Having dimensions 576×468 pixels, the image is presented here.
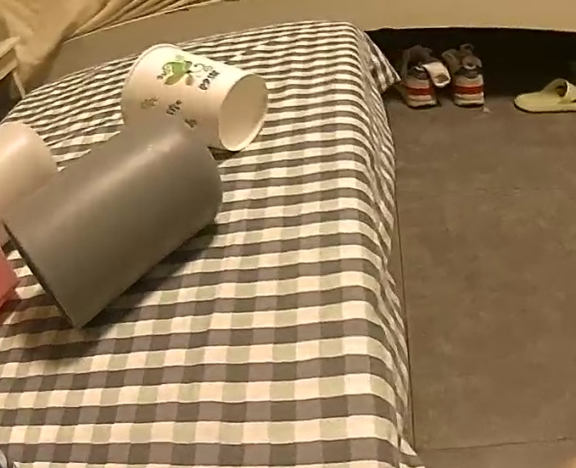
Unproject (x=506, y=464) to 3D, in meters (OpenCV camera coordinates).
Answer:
(0.297, 0.310, 0.619)

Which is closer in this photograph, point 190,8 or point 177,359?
point 177,359

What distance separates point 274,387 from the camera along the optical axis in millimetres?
200

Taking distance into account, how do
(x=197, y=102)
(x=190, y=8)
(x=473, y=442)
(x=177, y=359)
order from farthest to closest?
(x=190, y=8) > (x=473, y=442) > (x=197, y=102) > (x=177, y=359)

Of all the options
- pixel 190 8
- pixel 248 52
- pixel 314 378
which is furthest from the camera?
pixel 190 8

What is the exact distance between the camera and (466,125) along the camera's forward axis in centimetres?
127.6

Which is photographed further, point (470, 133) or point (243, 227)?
point (470, 133)

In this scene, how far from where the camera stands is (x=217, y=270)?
0.259 metres

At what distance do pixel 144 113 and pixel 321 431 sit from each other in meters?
0.241

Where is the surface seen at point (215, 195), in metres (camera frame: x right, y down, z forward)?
(-0.037, -0.020, 0.261)

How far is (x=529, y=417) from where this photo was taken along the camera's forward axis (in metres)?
0.663

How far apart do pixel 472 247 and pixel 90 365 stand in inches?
33.16

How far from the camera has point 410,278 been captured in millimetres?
916

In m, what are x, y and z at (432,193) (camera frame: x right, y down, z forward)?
(0.302, -0.091, 1.085)

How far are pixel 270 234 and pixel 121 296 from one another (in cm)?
8.3

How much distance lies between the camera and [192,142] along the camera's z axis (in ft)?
0.823

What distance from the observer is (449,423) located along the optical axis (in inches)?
27.11

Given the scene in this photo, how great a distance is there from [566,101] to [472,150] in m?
0.375

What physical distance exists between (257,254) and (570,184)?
3.327 feet

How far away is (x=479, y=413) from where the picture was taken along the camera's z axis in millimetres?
690

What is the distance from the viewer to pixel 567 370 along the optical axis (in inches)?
27.81

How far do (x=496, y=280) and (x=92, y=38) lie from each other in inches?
45.55

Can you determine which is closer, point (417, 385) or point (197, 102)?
point (197, 102)
